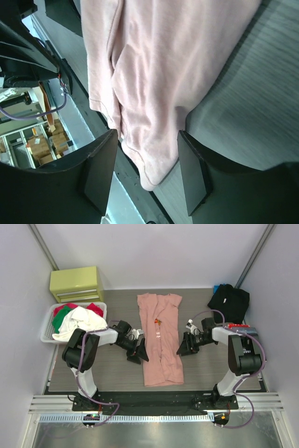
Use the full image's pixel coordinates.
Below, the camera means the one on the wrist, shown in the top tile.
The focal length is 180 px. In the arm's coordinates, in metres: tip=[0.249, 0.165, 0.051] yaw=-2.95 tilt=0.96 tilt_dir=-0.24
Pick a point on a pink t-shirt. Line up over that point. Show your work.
Pink t-shirt: pixel (158, 79)
Going straight down, the gripper lands at: (177, 119)
Gap right in the image ≈ -0.022 m
Gap up in the image ≈ 0.034 m
Image right, in the arm's axes = (cos(yaw), sin(yaw)) = (cos(-2.95), sin(-2.95)) = (-0.982, -0.190)
Image up, in the arm's axes = (-sin(yaw), cos(yaw)) = (0.190, -0.982)
Move = gap right × image right + gap up × image up = -0.022 × (-0.982, -0.190) + 0.034 × (0.190, -0.982) = (0.028, -0.029) m
Goal = tip + move = (0.249, 0.165) + (0.028, -0.029) = (0.277, 0.136) m
Length of the move = √(0.028² + (-0.029)²) = 0.040 m
Lined up before the move (within 0.02 m)? 0.040 ≥ 0.02, so no
